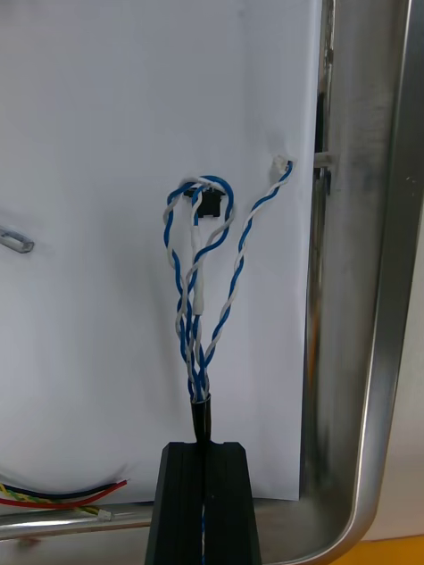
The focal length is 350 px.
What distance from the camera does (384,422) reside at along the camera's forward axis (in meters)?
0.128

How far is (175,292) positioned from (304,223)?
54mm

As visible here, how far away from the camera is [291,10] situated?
0.345 feet

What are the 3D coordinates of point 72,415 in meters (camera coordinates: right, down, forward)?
(-0.061, 0.058, 0.151)

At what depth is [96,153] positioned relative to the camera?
4.53 inches

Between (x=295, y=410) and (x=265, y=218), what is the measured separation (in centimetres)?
8.8

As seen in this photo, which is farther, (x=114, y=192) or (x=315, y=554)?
(x=315, y=554)

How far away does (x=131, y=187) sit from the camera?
12.0 centimetres

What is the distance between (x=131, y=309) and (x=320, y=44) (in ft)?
0.360

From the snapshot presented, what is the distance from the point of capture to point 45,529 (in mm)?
164

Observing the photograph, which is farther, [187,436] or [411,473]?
[411,473]

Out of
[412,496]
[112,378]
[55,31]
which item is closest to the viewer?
[55,31]

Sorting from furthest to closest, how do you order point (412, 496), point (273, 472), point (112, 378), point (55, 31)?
point (412, 496)
point (273, 472)
point (112, 378)
point (55, 31)

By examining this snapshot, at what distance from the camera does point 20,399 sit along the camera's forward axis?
14.6 cm

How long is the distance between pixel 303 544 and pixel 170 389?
0.091 metres

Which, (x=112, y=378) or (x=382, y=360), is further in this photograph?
(x=112, y=378)

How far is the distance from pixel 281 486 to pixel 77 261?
0.468ft

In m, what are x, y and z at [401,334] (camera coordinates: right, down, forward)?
(0.062, 0.017, 0.115)

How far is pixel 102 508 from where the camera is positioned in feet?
0.556

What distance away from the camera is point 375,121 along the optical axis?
9.8 centimetres

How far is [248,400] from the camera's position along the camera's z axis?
0.155 metres

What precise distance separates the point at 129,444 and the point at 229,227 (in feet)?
0.355

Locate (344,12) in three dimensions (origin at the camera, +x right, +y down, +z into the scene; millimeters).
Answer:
(38, -78, 101)
